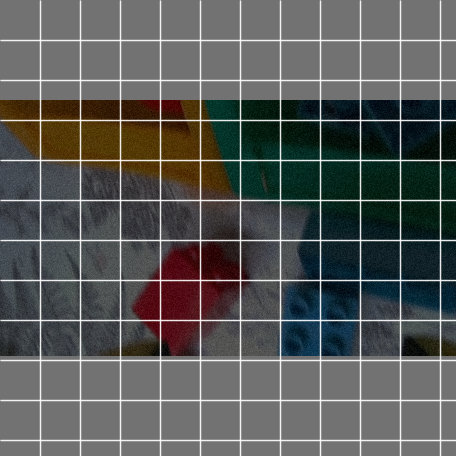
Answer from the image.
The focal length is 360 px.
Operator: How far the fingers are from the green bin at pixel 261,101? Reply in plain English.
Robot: About 8.9 centimetres.
